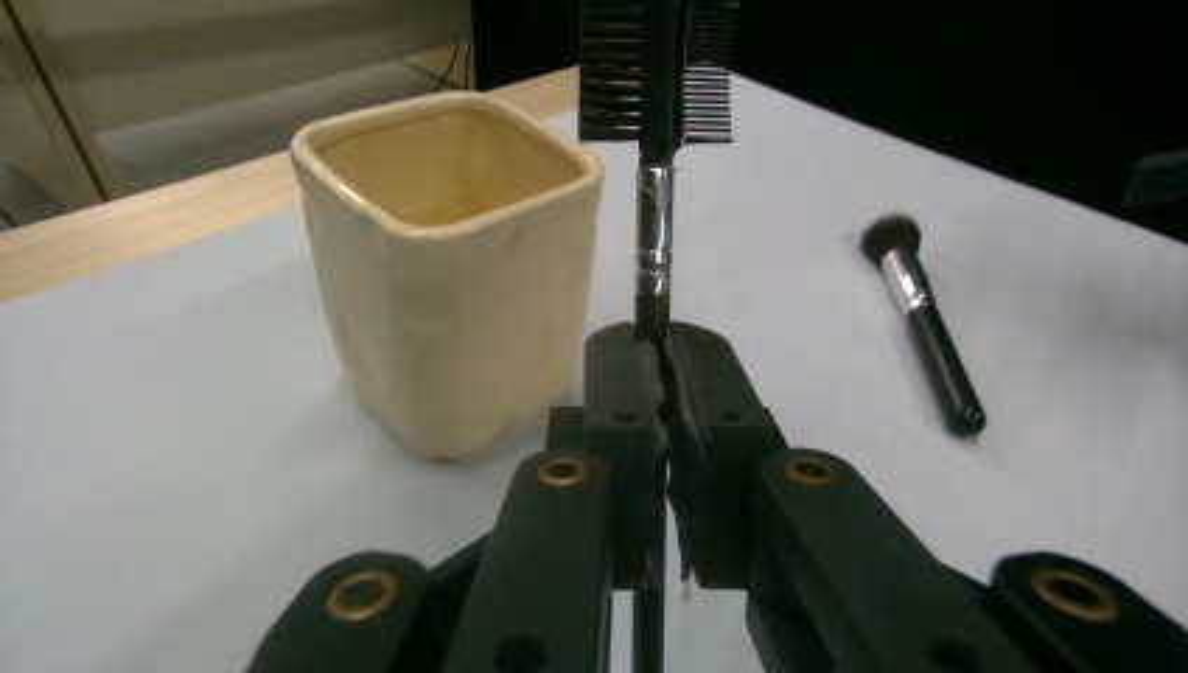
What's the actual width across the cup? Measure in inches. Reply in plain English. Somewhere near 3.9 in.
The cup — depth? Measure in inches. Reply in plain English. I'd say 6.6 in.
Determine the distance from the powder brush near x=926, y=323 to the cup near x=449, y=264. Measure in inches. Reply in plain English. Approximately 10.3 in.
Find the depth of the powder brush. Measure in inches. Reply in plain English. Close to 12.5 in.
